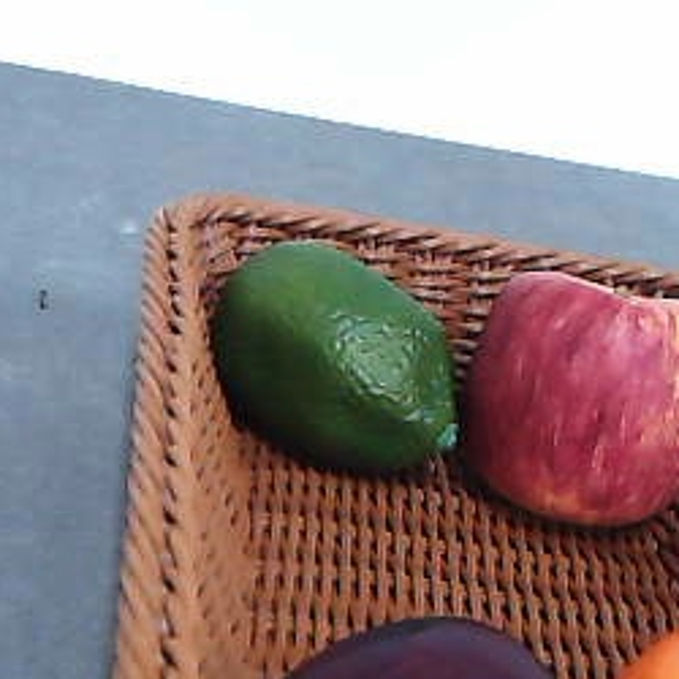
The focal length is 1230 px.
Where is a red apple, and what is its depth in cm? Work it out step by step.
Location: (590, 408)
Opposite edges: (564, 520), (614, 292)
Size in pixels = √((614 − 564)² + (520 − 292)²) = 233 px
Real size ≈ 6.5 cm
Depth = focal length × real size ÷ size in pixels = 1230 × 6.5 ÷ 233 = 34.3 cm
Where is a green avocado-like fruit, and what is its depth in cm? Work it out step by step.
Location: (335, 368)
Opposite edges: (223, 292), (455, 439)
Size in pixels = √((455 − 223)² + (439 − 292)²) = 275 px
Real size ≈ 8.1 cm
Depth = focal length × real size ÷ size in pixels = 1230 × 8.1 ÷ 275 = 36.2 cm
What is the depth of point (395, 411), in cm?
34.8
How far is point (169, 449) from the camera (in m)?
0.27
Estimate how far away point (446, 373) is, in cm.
35.7
